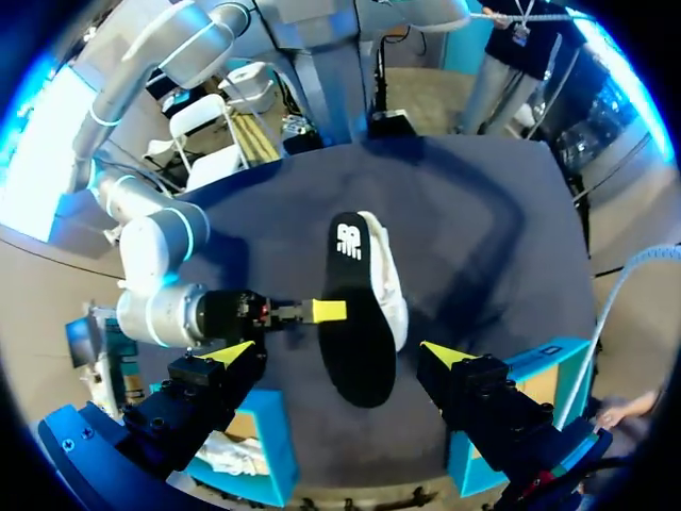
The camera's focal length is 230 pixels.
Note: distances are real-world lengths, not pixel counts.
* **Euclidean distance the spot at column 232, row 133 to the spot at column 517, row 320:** 1.490m
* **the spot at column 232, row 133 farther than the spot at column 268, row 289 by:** 0.489m
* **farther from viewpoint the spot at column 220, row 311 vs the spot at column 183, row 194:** The spot at column 183, row 194
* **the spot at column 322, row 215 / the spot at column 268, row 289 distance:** 0.227m
